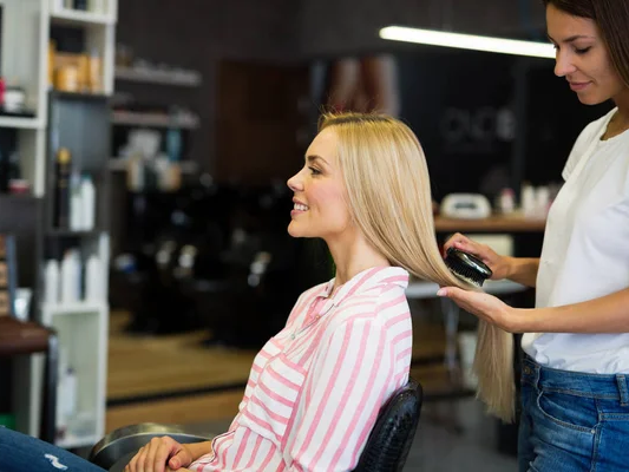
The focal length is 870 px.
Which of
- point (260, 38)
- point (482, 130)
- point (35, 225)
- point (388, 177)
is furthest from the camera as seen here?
point (260, 38)

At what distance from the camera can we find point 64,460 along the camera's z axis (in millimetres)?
1338

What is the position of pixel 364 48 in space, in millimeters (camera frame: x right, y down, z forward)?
(459, -1730, 8020)

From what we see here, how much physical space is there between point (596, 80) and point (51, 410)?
2.00m

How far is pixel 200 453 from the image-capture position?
1.61 m

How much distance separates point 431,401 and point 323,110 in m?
3.21

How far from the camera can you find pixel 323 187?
56.6 inches

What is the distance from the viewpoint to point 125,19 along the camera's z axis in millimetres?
7812

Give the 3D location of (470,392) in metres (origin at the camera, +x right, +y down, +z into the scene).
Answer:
(0.86, 0.86, 4.77)

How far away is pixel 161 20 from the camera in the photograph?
8028 mm

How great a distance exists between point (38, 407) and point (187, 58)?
547 centimetres

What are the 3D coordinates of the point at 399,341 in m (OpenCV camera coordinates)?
(0.13, 0.16, 1.34)

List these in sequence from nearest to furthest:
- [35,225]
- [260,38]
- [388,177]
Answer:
1. [388,177]
2. [35,225]
3. [260,38]

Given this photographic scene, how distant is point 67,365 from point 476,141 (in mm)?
4652

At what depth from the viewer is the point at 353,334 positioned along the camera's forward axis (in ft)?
4.21

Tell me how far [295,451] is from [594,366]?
0.49 metres

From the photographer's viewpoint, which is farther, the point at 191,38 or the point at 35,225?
the point at 191,38

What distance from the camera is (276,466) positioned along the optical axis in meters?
1.39

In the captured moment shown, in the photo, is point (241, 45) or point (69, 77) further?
point (241, 45)

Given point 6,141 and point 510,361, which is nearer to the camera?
point 510,361

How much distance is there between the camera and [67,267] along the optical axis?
3.41 metres

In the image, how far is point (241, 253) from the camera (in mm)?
6185

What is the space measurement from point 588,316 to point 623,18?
1.47 ft
